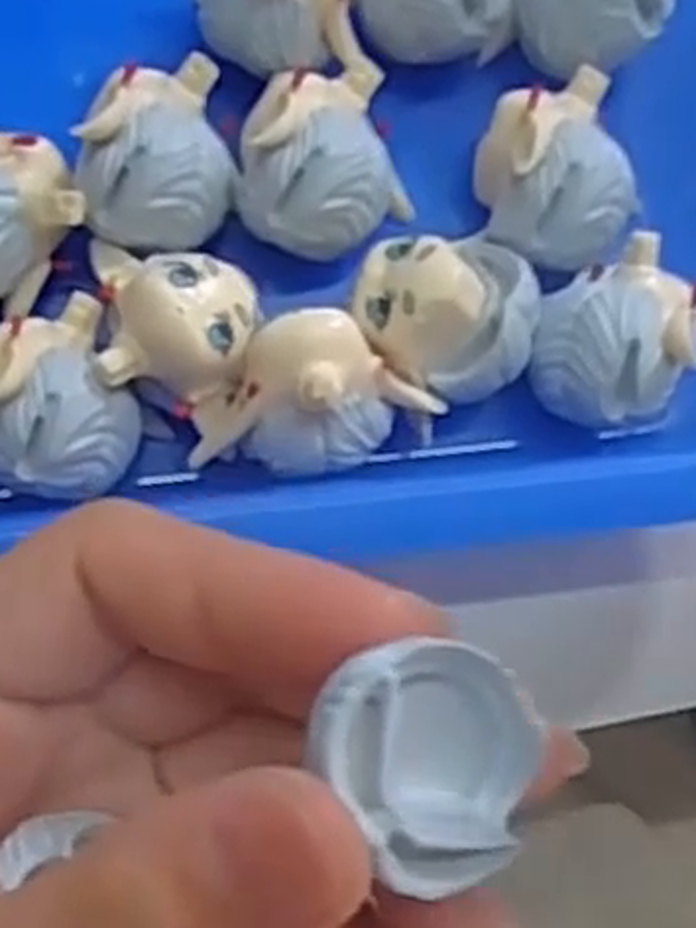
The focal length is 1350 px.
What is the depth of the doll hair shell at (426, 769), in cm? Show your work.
Endpoints: (426, 636), (426, 903)
Actual size: about 2.6 cm
Apparent size = 903 - 636 = 267 px
Distance = focal length * actual size / apparent size = 1350 * 2.6 / 267 = 13.1 cm
